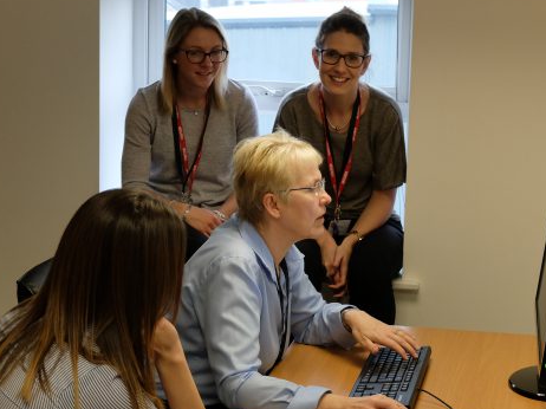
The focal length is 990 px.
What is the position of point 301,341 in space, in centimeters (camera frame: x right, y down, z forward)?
(8, 36, 263)

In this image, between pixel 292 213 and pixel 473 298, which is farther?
pixel 473 298

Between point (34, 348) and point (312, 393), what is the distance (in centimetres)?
61

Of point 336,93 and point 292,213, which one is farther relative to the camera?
point 336,93

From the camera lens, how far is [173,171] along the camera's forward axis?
156 inches

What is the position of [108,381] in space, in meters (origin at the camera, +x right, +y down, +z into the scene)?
(-0.29, 0.31, 1.76)

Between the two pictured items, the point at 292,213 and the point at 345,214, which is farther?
the point at 345,214

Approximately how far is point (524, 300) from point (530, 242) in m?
0.24

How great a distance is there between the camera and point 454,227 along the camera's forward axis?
3.89m

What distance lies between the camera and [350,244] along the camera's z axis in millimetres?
3756

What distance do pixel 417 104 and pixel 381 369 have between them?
1.69 m

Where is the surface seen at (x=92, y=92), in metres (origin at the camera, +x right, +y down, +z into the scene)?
(-0.73, -0.45, 4.02)

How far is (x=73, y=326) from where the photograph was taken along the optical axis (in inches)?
70.4

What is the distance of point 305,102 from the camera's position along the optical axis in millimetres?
3922

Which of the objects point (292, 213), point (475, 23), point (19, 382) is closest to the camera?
point (19, 382)

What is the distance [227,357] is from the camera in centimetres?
222

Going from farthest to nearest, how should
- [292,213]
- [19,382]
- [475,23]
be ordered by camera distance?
[475,23], [292,213], [19,382]

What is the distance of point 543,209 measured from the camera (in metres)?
3.80

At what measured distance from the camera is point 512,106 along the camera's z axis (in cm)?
377

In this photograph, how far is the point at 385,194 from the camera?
12.7 feet

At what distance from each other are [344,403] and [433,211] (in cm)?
195

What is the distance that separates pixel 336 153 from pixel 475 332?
1.38 meters

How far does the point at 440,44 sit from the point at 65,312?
2358 millimetres
